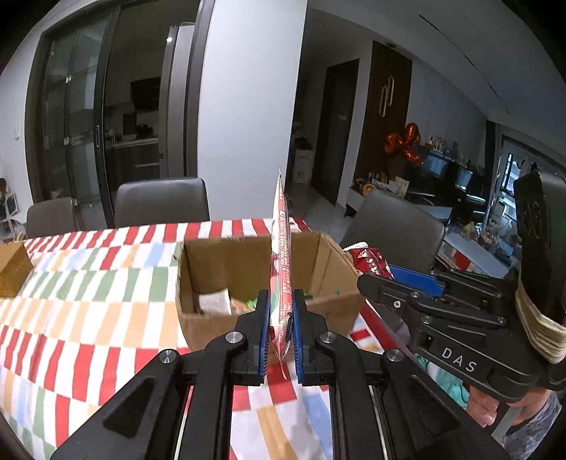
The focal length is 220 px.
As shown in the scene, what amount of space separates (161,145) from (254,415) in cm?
166.5

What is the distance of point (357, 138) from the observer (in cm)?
227.3

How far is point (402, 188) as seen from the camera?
7.668ft

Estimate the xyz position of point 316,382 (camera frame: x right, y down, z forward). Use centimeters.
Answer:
(1.2, 4.9, 6.2)

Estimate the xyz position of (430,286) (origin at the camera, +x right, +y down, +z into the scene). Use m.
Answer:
(0.113, 0.034, 0.133)

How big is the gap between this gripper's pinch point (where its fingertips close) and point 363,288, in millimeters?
62

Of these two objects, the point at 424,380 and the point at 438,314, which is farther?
the point at 438,314

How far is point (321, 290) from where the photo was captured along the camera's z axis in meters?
0.383

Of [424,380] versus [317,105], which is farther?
[317,105]

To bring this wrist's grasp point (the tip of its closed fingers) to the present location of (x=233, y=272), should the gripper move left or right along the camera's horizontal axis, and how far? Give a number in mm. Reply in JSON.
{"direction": "left", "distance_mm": 77}

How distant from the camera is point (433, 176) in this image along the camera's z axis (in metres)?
2.584

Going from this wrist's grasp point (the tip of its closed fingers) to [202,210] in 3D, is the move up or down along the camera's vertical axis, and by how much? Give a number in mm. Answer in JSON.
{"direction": "up", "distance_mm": 143}

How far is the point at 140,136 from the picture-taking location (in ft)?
8.790

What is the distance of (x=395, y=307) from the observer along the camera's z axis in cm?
11.9

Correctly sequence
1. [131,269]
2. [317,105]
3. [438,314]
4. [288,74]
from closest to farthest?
[438,314], [131,269], [288,74], [317,105]

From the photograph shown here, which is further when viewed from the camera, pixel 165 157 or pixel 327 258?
pixel 165 157

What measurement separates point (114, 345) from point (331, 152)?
3286 millimetres

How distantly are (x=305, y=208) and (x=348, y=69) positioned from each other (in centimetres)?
208.7

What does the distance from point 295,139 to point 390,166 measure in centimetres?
179.1

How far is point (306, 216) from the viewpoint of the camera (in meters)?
2.542

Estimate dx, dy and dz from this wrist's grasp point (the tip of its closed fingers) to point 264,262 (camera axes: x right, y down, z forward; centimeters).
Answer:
(-2.6, 0.1, 22.8)

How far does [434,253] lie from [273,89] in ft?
4.040

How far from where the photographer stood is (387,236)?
736 millimetres

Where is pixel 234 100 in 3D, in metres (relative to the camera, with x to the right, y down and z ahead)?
(-0.272, -0.839, 1.087)

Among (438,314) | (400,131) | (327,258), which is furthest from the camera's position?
(400,131)

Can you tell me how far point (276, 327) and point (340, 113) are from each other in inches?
126.79

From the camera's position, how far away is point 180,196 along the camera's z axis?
71.4cm
